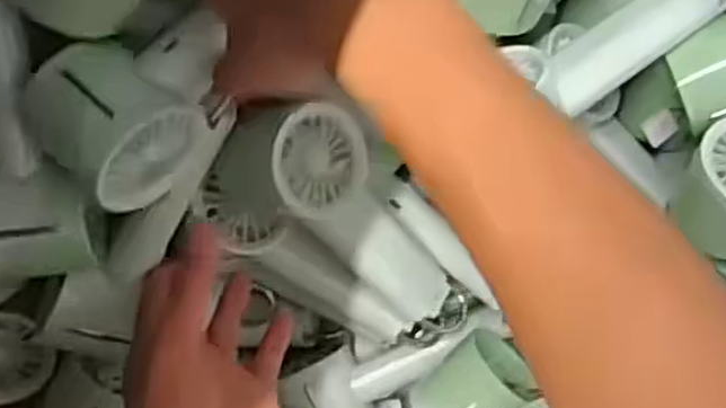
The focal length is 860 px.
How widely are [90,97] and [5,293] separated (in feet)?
0.62

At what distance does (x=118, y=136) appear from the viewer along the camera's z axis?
1.332 feet

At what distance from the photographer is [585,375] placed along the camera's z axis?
270mm

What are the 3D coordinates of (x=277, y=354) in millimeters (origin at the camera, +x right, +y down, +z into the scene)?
(-46, 83, 491)

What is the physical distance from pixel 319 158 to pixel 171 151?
0.08 metres

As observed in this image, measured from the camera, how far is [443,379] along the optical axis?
0.57m

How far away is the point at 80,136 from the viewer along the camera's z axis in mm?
415

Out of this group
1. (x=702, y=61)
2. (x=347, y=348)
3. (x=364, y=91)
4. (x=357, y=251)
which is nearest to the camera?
(x=364, y=91)

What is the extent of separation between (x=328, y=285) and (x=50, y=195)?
0.18 metres

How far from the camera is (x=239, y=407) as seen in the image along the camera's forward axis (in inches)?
16.52

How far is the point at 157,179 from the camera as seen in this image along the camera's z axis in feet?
1.45

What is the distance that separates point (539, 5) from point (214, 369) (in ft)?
0.81

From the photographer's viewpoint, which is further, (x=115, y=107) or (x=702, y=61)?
(x=702, y=61)

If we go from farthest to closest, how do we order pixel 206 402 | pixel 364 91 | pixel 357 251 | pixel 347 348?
pixel 347 348 → pixel 357 251 → pixel 206 402 → pixel 364 91

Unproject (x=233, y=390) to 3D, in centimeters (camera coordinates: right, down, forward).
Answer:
(-6.0, 8.8, 42.5)

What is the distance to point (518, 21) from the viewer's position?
45.4 centimetres

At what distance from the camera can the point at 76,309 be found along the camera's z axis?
1.627 feet

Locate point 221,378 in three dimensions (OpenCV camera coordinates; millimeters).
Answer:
(-66, 82, 422)

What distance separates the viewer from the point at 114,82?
410 millimetres

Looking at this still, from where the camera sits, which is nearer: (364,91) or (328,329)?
(364,91)

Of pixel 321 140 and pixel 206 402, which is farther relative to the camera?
pixel 321 140

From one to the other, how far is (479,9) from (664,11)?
107 millimetres

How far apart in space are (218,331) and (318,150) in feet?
0.38
